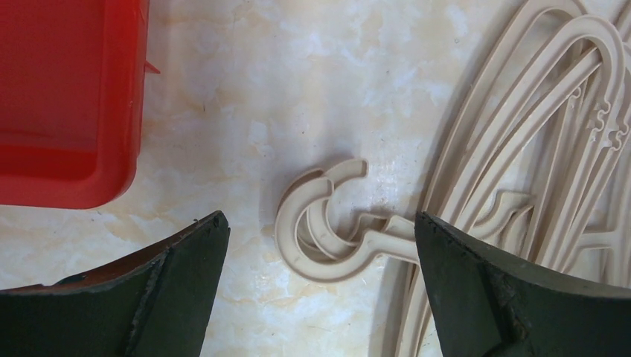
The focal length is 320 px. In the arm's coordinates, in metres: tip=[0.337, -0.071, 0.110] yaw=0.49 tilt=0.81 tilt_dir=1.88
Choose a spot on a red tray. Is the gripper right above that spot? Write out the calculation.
Red tray: at (73, 41)
Where the gripper would land: (299, 197)
Gap right in the image ≈ -0.141 m
Gap up in the image ≈ 0.101 m
Image right, in the arm's axes = (cos(yaw), sin(yaw)) = (cos(0.49), sin(0.49)) = (0.882, 0.471)
Image up, in the arm's axes = (-sin(yaw), cos(yaw)) = (-0.471, 0.882)
Move = gap right · image right + gap up · image up = -0.141 · (0.882, 0.471) + 0.101 · (-0.471, 0.882) = (-0.172, 0.023) m
Target = tip + move = (0.337, -0.071) + (-0.172, 0.023) = (0.165, -0.048) m
Distance to move = √((-0.172)² + 0.023²) = 0.174 m
Lined up (within 0.02 m)? 0.174 ≥ 0.02, so no
